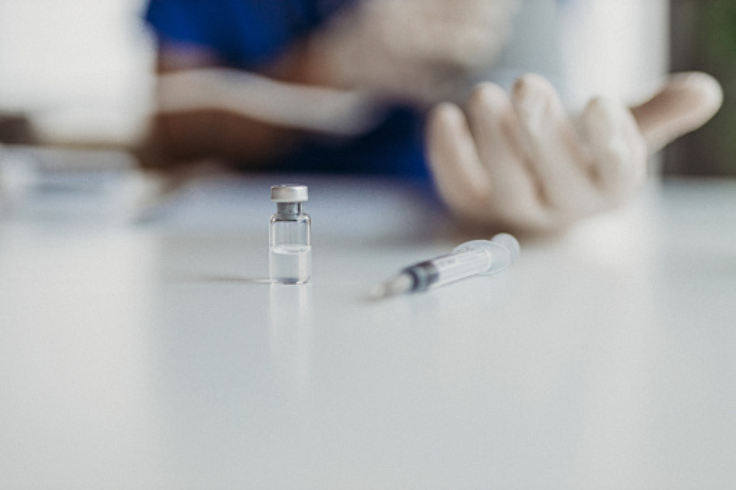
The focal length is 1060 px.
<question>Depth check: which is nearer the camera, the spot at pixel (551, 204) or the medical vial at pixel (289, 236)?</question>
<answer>medical vial at pixel (289, 236)</answer>
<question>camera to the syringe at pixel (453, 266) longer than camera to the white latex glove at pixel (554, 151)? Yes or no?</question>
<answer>no</answer>
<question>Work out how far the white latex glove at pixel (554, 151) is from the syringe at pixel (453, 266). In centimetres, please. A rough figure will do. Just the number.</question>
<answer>11</answer>
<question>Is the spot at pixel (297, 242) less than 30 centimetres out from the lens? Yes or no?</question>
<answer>no</answer>
